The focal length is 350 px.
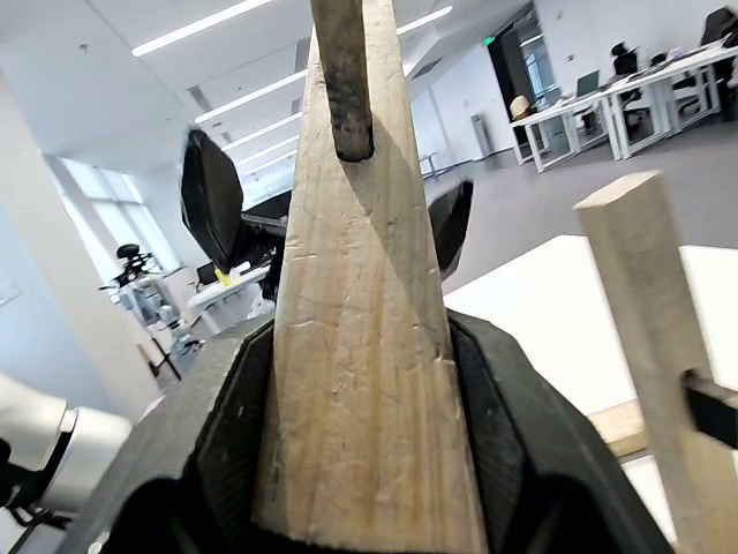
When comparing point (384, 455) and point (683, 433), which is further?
point (683, 433)

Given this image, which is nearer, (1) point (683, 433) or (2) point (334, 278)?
(2) point (334, 278)

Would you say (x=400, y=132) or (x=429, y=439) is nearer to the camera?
(x=429, y=439)

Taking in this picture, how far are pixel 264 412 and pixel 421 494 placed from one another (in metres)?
0.035

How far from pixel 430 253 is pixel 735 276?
536mm

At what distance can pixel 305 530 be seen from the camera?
64 millimetres

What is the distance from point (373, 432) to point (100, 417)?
0.318m

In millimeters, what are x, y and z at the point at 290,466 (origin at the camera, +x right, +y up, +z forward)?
(-15, -33, 68)

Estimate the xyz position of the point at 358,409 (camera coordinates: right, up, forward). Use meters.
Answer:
(-0.002, -0.022, 0.071)

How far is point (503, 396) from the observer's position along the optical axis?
59 millimetres

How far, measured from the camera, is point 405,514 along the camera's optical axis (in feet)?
0.211

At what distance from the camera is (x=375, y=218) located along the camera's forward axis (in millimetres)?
91

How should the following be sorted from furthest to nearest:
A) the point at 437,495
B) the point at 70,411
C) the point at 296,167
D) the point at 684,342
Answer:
the point at 70,411
the point at 684,342
the point at 296,167
the point at 437,495

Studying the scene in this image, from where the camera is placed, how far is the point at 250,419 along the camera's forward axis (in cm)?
6.8

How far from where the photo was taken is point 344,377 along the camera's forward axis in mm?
74

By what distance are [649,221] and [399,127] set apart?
0.315 feet

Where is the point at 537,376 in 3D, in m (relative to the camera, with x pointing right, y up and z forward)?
(0.031, -0.014, 0.064)

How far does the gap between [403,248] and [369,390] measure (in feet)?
0.116

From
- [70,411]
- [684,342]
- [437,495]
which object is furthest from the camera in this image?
[70,411]

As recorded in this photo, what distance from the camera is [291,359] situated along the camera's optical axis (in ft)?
0.252

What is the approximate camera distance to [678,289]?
13.1 cm

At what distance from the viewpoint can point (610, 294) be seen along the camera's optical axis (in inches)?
5.37
